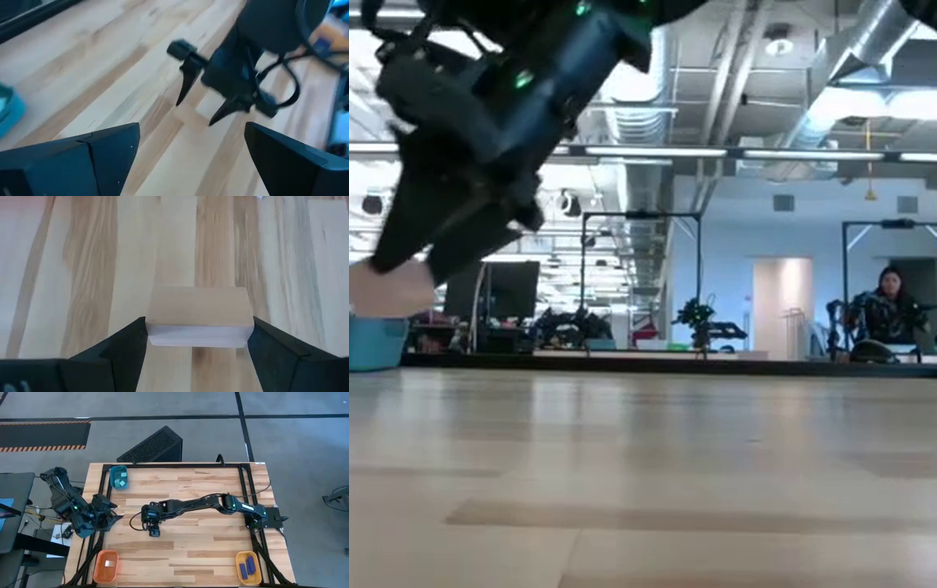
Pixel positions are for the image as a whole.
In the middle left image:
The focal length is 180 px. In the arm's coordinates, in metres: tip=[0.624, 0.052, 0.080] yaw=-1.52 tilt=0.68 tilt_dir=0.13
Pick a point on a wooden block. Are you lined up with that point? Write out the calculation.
Wooden block: pixel (199, 315)
Spot straight below the gripper: (193, 325)
Gap right in the picture ≈ 0.003 m
Gap up in the picture ≈ 0.005 m
Picture right, in the arm's axes = (cos(yaw), sin(yaw)) = (cos(-1.52), sin(-1.52)) = (0.051, -0.999)
Picture up, in the arm's axes = (-sin(yaw), cos(yaw)) = (0.999, 0.051)
Move = gap right × picture right + gap up × picture up = 0.003 × (0.051, -0.999) + 0.005 × (0.999, 0.051) = (0.005, -0.003) m
Target = tip + move = (0.624, 0.052) + (0.005, -0.003) = (0.629, 0.049) m
Distance to move = √(0.005² + (-0.003)²) = 0.006 m
Lined up (within 0.02 m)? 0.006 < 0.02, so yes
